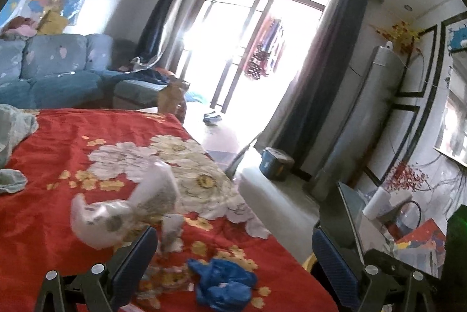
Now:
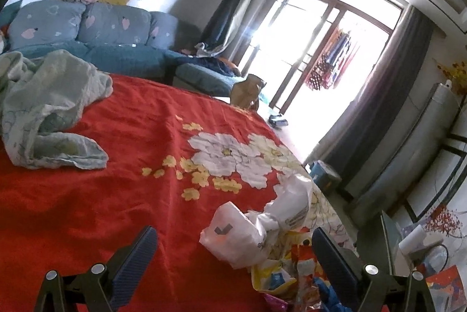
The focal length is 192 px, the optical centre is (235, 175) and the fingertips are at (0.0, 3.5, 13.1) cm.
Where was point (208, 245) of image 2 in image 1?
[75, 233]
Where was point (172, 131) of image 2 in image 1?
[74, 151]
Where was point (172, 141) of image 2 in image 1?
[71, 159]
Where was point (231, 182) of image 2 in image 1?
[115, 182]
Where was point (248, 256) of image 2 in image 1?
[96, 238]
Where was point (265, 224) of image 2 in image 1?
[113, 211]
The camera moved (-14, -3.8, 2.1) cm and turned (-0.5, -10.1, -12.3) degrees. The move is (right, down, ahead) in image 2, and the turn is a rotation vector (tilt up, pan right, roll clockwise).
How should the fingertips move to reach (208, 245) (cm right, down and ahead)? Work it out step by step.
Match in image 1: (75, 233)
Lens distortion: too large to triangulate
Depth by eye ≈ 16.6 cm
Right of the camera ≈ -2.5 cm
Down from the camera ≈ 6.4 cm
From the fingertips = (right, down, depth) - fingertips = (-2.5, 6.4, 16.6) - (0.0, 3.5, 13.1) = (-2.5, 2.9, 3.5) cm
Is that point where the fingertips would close? no
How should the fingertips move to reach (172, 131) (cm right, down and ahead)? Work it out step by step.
Match in image 1: (74, 151)
Lens distortion: too large to triangulate
Depth by eye ≈ 30.1 cm
Right of the camera ≈ -10.4 cm
Down from the camera ≈ -7.2 cm
From the fingertips = (right, down, depth) - fingertips = (-10.4, -7.2, 30.1) - (0.0, 3.5, 13.1) = (-10.4, -10.7, 17.0) cm
Is that point where the fingertips would close? no
